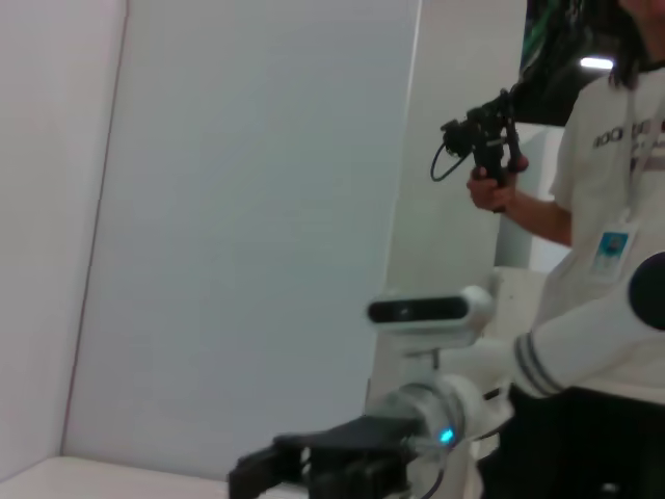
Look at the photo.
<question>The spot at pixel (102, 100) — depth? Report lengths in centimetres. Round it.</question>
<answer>82 centimetres</answer>
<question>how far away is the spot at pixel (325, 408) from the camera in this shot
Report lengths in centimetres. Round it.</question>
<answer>82 centimetres</answer>
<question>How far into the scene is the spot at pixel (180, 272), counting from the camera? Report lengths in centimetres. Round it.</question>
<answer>83 centimetres</answer>
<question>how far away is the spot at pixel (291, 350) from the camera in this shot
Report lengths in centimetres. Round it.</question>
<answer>83 centimetres</answer>
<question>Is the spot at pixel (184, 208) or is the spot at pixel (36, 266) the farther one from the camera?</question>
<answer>the spot at pixel (184, 208)</answer>
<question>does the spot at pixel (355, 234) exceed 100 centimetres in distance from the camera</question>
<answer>no</answer>
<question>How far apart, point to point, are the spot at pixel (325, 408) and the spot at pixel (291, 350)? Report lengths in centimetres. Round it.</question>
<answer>9 centimetres</answer>
